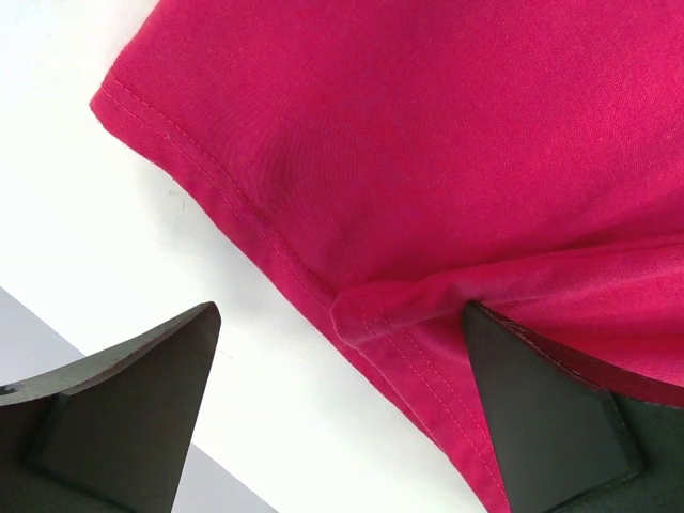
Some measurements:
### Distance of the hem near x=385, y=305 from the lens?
That's 14.1 centimeters.

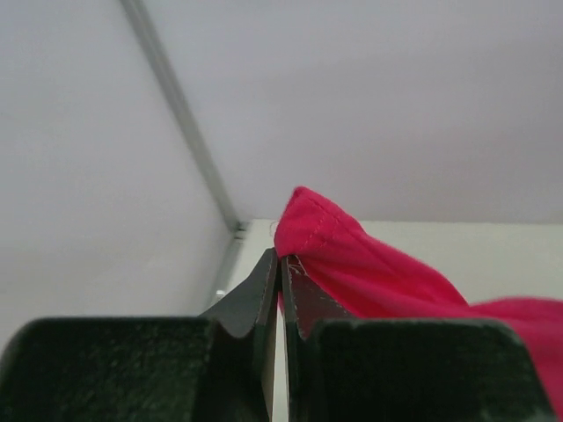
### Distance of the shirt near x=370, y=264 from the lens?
That's 15.7 centimeters.

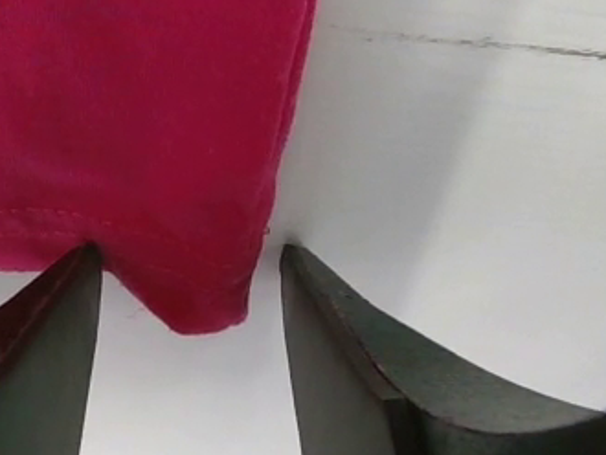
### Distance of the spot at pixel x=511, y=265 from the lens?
That's 16.0 centimeters.

